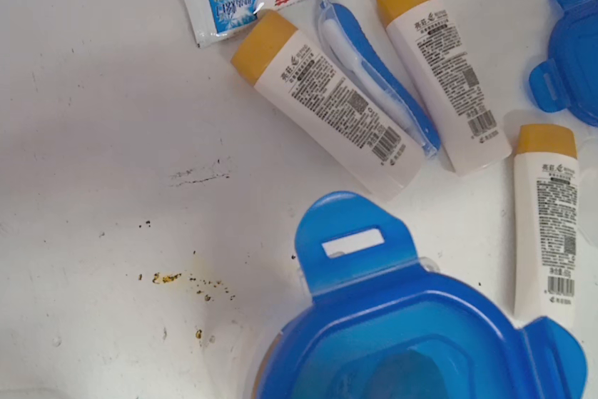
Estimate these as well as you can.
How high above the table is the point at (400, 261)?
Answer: 5.5 inches
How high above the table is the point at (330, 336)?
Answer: 5.6 inches
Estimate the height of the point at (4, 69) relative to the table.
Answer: 0.0 inches
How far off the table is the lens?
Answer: 10.4 inches
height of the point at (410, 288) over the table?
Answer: 5.6 inches
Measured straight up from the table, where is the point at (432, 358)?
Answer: 5.6 inches
